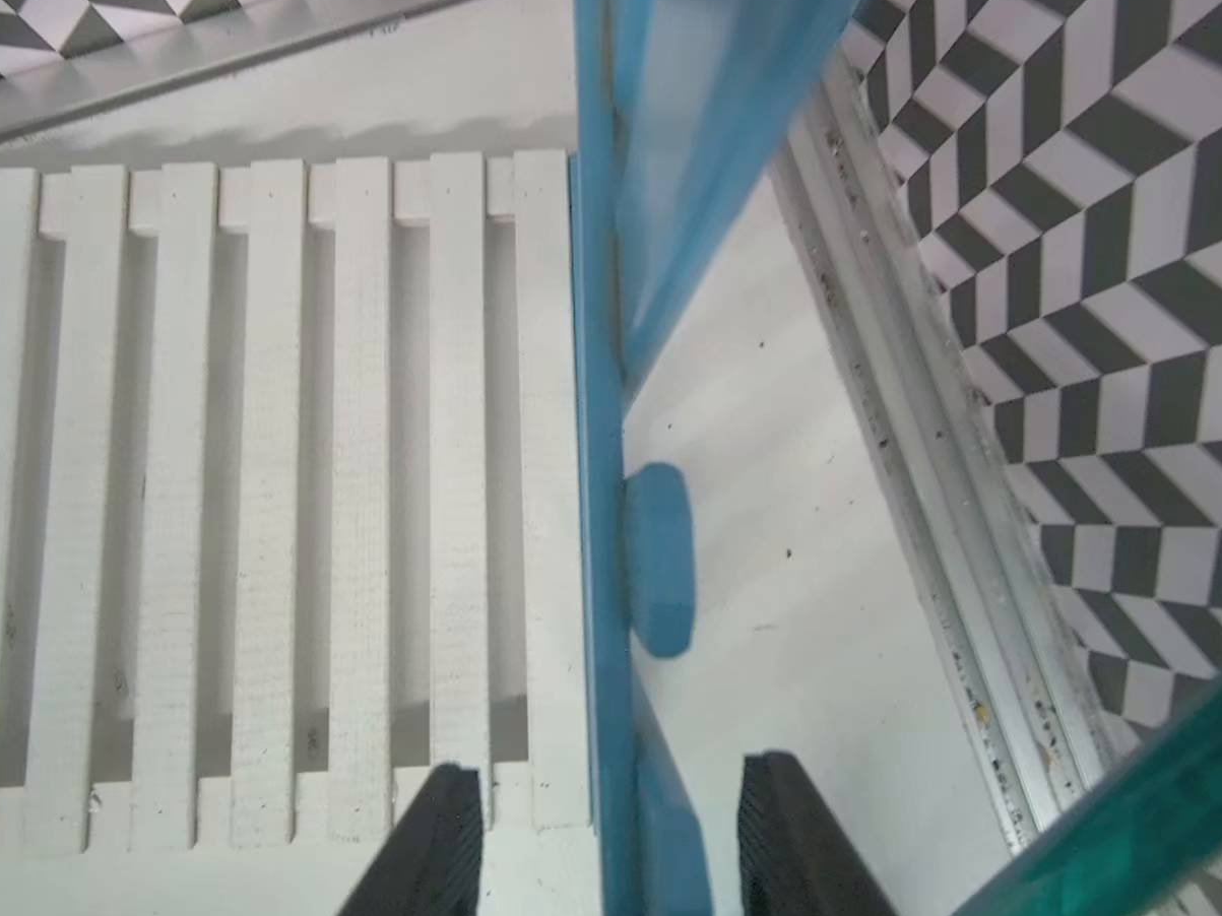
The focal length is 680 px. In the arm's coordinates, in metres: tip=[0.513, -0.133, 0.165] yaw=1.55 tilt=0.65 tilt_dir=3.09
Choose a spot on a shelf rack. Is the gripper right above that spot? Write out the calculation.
Shelf rack: at (168, 497)
Spot straight below the gripper: (570, 775)
Gap right in the image ≈ -0.129 m
Gap up in the image ≈ 0.039 m
Image right, in the arm's axes = (cos(yaw), sin(yaw)) = (cos(1.55), sin(1.55)) = (0.021, 1.000)
Image up, in the arm's axes = (-sin(yaw), cos(yaw)) = (-1.000, 0.021)
Move = gap right * image right + gap up * image up = -0.129 * (0.021, 1.000) + 0.039 * (-1.000, 0.021) = (-0.042, -0.128) m
Target = tip + move = (0.513, -0.133) + (-0.042, -0.128) = (0.471, -0.261) m
Length of the move = sqrt((-0.042)^2 + (-0.128)^2) = 0.135 m
Lined up (within 0.02 m)? 0.135 >= 0.02, so no
